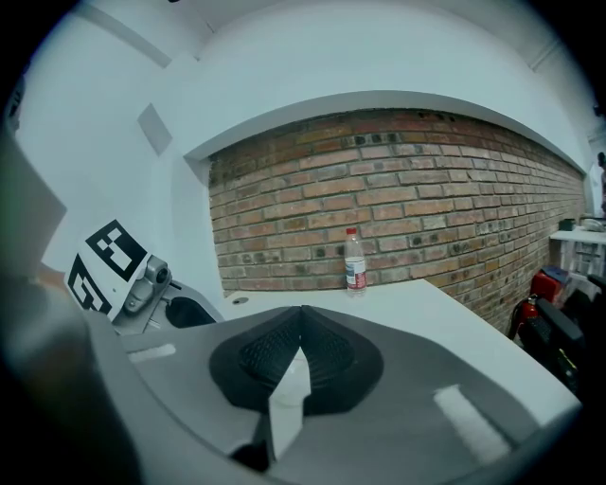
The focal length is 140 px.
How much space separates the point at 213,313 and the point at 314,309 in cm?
14.3

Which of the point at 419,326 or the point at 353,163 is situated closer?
the point at 419,326

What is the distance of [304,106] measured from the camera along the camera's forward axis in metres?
0.385

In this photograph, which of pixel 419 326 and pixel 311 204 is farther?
pixel 311 204

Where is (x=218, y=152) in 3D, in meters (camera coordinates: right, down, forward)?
(-0.438, -0.455, 0.606)

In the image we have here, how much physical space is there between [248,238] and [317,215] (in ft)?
1.016

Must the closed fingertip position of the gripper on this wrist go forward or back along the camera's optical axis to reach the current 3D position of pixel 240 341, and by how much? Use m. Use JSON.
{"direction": "back", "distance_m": 0.049}

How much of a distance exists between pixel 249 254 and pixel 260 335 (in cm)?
57.3

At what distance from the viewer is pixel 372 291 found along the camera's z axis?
45.2 centimetres

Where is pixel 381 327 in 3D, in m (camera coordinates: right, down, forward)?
(0.046, 0.052, 0.071)

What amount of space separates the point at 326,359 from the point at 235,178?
0.710 metres

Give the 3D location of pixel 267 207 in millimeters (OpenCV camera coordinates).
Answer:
(-146, -132, 566)

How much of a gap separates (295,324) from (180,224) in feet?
2.148

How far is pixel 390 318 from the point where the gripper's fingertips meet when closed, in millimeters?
319

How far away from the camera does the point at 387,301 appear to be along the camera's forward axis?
367mm

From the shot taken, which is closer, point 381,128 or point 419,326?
point 419,326

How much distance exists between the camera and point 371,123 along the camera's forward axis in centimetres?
44.4

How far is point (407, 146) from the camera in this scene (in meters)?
0.422

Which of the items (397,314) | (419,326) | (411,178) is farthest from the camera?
(411,178)

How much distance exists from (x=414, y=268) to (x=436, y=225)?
18.2 cm

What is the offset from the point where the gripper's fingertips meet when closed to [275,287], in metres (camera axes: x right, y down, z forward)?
(-0.112, 0.147, 0.475)

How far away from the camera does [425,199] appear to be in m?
0.425

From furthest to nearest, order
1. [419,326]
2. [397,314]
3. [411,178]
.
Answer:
[411,178]
[397,314]
[419,326]

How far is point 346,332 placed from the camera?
70 millimetres

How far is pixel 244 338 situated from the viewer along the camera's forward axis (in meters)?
0.060

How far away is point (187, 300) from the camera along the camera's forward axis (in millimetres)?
143

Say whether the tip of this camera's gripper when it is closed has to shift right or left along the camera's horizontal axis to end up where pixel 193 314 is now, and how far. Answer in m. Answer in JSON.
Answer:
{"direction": "left", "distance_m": 0.135}
